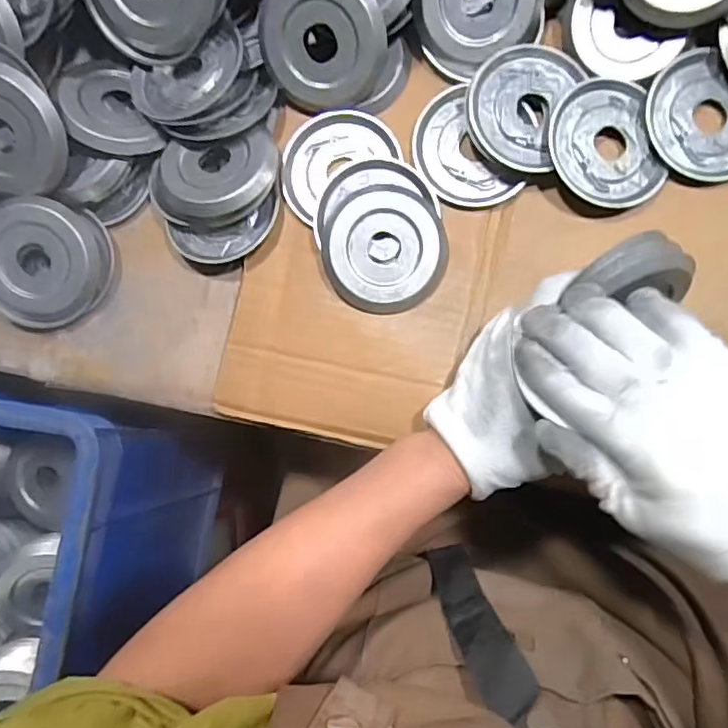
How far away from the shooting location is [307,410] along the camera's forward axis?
0.406m

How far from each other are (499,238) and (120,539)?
1.224 feet

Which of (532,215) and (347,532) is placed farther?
(532,215)

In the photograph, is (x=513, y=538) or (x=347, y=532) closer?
(x=347, y=532)

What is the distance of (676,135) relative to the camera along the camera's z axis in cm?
37.4

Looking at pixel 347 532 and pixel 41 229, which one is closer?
pixel 347 532

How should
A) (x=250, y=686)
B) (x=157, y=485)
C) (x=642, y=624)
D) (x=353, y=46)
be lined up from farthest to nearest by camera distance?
1. (x=157, y=485)
2. (x=642, y=624)
3. (x=353, y=46)
4. (x=250, y=686)

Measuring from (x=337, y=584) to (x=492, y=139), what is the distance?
30.1cm

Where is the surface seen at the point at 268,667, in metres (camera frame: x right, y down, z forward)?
(-0.050, 0.160, 0.299)

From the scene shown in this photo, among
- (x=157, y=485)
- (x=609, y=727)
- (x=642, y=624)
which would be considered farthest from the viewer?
(x=157, y=485)

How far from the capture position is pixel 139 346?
17.16 inches

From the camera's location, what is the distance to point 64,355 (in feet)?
1.453

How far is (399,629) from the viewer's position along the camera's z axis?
38.7 cm

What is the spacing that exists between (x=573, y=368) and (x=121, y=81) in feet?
1.233

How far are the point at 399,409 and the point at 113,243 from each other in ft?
0.827

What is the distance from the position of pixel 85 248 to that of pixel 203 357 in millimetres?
113

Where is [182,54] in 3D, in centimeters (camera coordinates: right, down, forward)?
(-13.0, -22.2, 42.2)

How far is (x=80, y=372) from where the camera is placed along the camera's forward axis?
0.443m

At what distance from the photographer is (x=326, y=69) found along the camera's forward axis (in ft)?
1.303

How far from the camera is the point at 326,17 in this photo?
0.384 meters

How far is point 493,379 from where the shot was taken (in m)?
0.336

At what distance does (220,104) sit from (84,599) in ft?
1.190

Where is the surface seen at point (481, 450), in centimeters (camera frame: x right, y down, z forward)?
(6.9, 5.1, 32.9)
